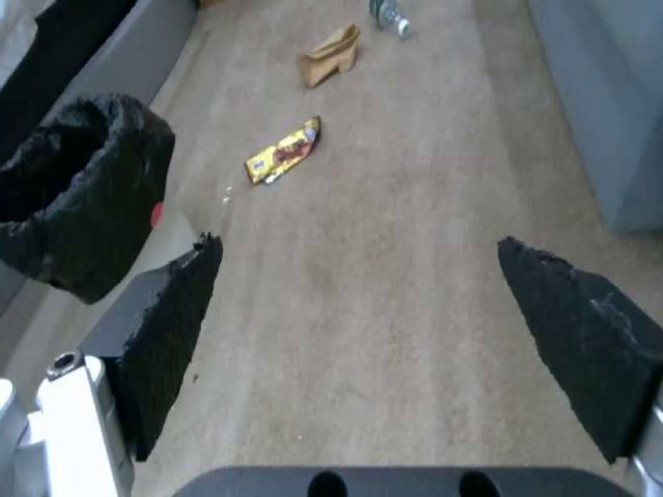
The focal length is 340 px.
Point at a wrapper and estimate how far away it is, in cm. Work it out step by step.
Location: (284, 150)
Edge pixels: (279, 141), (294, 165)
Apparent size = √((294 − 279)² + (165 − 141)²) = 28 px
Actual size ≈ 6.6 cm
Distance = focal length × actual size / apparent size = 340 × 6.6 / 28 = 80.1 cm
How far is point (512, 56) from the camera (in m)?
0.74
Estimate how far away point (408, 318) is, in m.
0.53
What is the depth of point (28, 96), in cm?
88.8
